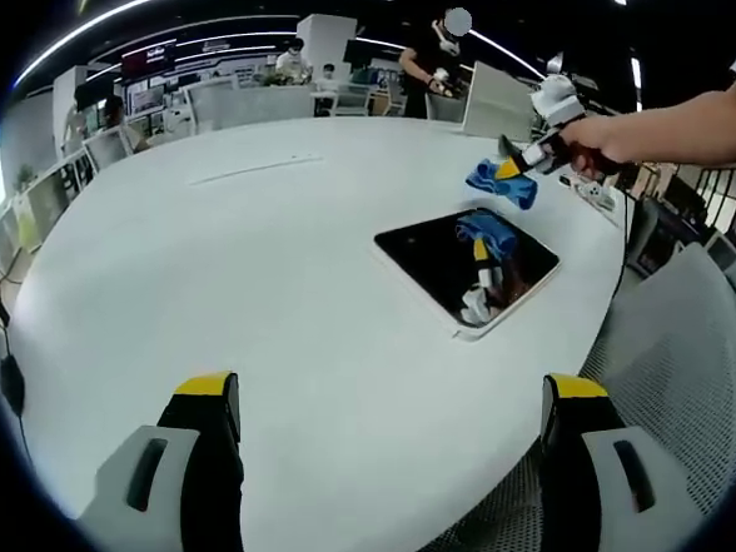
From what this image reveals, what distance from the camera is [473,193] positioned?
478mm

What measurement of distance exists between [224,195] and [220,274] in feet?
0.724

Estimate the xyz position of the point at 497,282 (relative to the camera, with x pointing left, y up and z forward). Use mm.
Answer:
(-145, -7, 273)

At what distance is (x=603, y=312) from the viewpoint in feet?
0.833

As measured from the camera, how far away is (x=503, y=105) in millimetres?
1010

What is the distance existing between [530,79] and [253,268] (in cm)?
559.7

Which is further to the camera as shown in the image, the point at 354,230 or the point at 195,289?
the point at 354,230

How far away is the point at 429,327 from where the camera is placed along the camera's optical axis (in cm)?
22.9

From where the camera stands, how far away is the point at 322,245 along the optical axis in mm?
306

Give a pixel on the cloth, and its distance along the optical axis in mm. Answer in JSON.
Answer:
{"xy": [500, 185], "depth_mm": 359}

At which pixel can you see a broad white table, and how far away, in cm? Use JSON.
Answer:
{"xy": [227, 263], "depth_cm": 27.2}

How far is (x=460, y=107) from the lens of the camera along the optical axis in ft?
4.419

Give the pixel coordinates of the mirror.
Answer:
(467, 260)

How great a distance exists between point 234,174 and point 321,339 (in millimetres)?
451

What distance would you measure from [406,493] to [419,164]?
611mm

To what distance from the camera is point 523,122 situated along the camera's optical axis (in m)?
1.152

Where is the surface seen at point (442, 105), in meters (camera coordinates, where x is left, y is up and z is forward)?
(-0.436, 1.049, 1.343)

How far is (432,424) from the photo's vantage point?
0.161 meters

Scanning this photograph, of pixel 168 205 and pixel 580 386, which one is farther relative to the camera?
pixel 168 205

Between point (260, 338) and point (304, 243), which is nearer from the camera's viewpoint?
point (260, 338)
